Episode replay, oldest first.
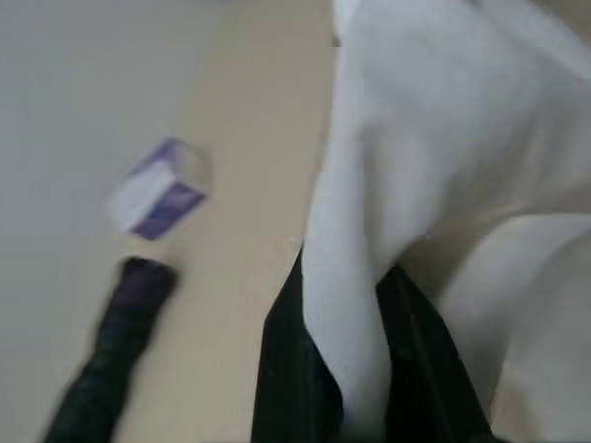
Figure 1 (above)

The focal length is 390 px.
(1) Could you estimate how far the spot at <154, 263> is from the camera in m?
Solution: about 0.458 meters
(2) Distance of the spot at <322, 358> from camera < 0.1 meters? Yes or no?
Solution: yes
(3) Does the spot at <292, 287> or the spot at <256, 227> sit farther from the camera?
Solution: the spot at <256, 227>
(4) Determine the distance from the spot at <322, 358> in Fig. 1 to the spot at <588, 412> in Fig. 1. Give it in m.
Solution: about 0.150 meters
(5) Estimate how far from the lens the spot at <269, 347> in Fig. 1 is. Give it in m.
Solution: about 0.062 meters
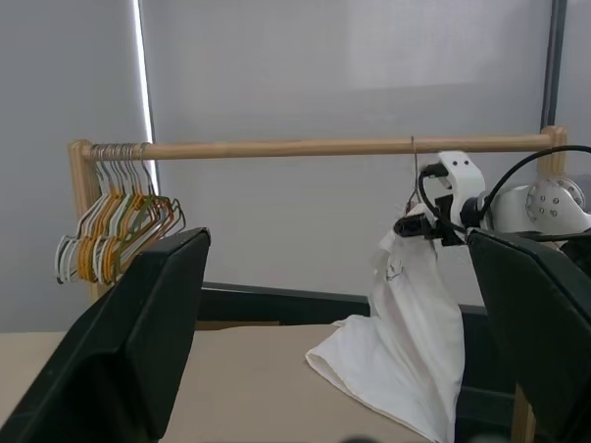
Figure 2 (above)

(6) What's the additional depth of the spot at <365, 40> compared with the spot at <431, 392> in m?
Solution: about 0.565 meters
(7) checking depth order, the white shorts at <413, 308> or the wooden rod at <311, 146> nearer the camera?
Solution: the white shorts
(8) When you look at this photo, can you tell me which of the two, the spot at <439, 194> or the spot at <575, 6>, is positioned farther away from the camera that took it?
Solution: the spot at <575, 6>
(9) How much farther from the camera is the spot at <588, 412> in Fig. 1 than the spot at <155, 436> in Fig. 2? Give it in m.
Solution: 0.074 meters
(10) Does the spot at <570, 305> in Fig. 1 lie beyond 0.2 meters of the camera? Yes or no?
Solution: no
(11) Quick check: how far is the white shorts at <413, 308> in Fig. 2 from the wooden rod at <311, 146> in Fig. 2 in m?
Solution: about 0.312 meters
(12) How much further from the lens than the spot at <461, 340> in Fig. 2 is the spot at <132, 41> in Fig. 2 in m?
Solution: about 0.750 meters
